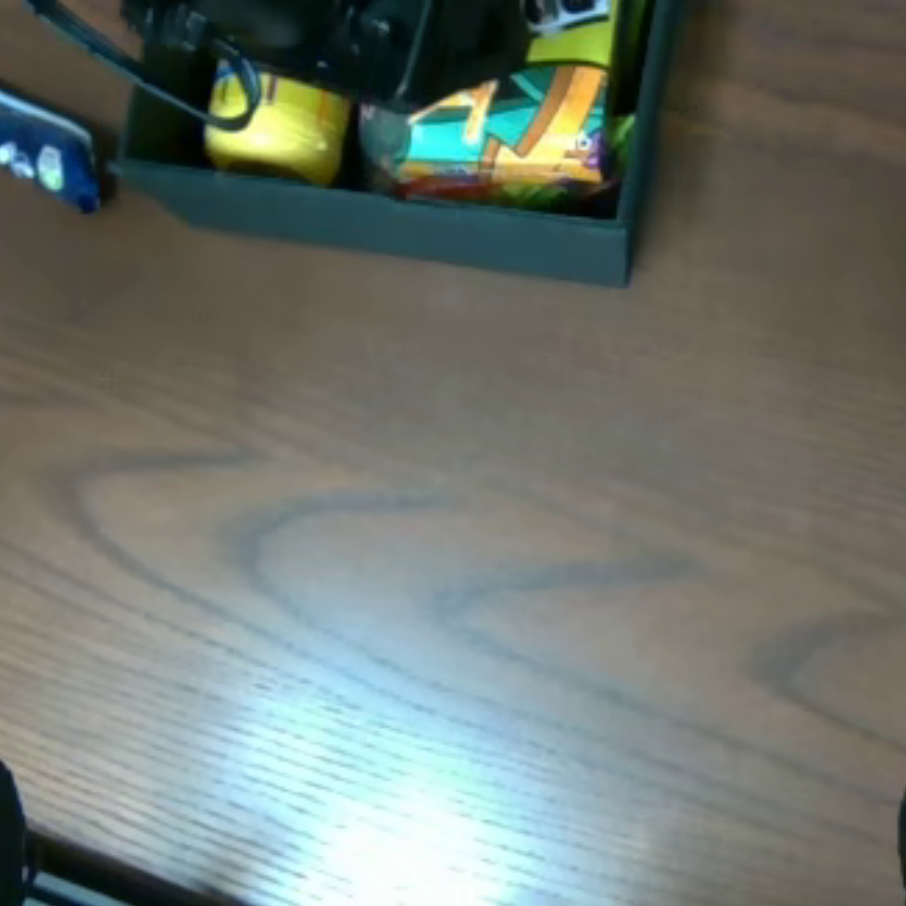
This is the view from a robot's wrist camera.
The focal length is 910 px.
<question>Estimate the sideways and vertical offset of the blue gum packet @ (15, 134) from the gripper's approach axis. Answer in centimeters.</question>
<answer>Left: 20 cm and up: 5 cm.</answer>
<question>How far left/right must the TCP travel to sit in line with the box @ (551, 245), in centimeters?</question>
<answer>Right: 4 cm.</answer>
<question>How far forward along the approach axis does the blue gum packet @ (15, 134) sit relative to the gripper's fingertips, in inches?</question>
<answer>Approximately 14 in.</answer>
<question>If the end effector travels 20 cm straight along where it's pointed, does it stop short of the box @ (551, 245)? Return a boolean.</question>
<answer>True</answer>
